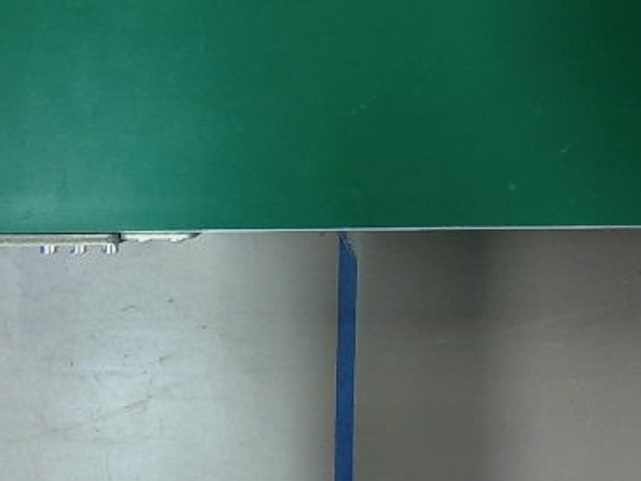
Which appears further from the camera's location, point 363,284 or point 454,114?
point 363,284

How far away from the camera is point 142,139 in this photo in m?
0.365

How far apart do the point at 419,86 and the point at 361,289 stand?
12.5 centimetres

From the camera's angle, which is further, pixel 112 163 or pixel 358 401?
pixel 358 401

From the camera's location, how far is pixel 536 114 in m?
0.370

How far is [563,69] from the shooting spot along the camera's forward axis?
1.213ft

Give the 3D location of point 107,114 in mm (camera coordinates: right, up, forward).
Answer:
(-96, 57, 364)

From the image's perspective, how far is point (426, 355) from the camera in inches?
17.68

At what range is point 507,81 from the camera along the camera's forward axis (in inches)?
14.53

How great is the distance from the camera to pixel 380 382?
0.450 m

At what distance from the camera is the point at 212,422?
449mm

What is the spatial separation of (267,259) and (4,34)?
172mm

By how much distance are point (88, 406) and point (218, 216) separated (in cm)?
15.4

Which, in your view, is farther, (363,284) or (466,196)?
(363,284)

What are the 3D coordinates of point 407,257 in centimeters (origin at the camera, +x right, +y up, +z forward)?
(4.7, -1.0, 44.4)

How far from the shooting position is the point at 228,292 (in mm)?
442

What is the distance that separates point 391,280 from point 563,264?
0.094 meters

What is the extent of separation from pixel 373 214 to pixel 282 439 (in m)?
0.155

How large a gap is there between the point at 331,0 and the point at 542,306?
20.3 cm

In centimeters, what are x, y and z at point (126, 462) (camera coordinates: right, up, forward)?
(-10.8, -12.4, 44.9)

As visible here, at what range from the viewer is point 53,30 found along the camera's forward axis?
359 mm
